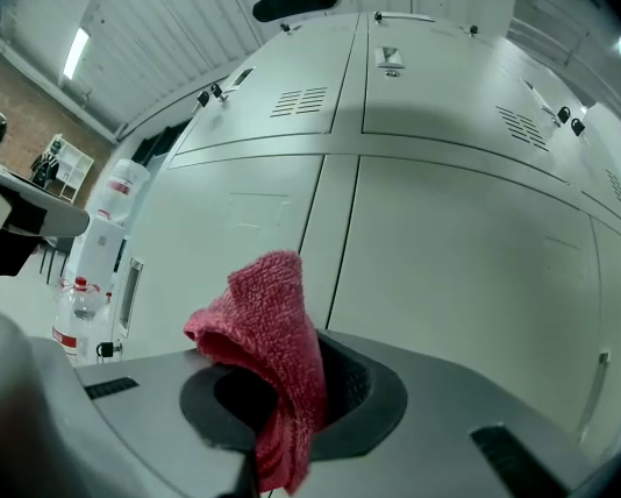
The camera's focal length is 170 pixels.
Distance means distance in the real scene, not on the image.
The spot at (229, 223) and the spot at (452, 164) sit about 21 cm from each other.
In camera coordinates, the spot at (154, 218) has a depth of 19 cm.
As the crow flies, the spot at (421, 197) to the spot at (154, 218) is 31 cm.
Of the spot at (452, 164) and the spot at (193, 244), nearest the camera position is the spot at (452, 164).
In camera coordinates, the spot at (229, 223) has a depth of 15 cm.
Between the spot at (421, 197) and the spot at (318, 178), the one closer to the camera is the spot at (421, 197).
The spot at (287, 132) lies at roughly 17 cm from the camera.
